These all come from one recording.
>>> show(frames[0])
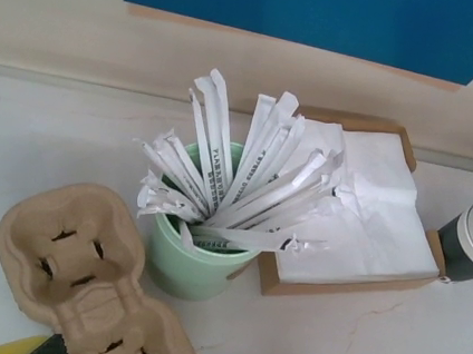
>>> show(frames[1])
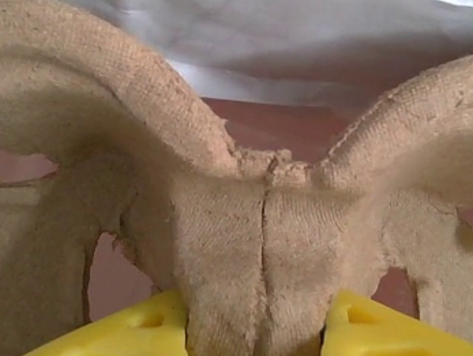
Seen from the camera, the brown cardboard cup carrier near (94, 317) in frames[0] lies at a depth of fourteen inches.
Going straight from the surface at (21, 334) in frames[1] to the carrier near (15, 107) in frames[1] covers two inches.
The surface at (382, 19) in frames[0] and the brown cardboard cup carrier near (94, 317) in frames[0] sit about sixteen inches from each other.
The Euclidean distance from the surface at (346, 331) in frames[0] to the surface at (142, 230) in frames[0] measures ten inches.
